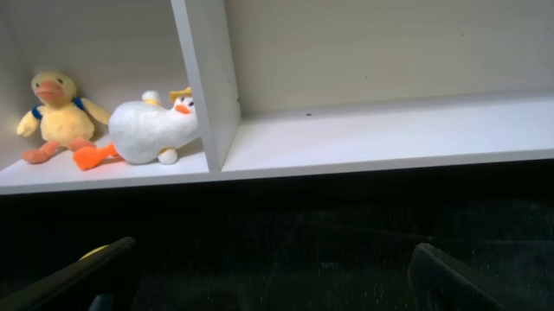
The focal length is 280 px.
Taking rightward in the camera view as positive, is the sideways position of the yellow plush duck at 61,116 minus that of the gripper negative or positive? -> negative
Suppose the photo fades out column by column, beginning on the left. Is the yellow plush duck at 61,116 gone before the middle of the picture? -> yes
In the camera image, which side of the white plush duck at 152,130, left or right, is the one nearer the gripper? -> right
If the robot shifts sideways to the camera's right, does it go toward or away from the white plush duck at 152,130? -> away from
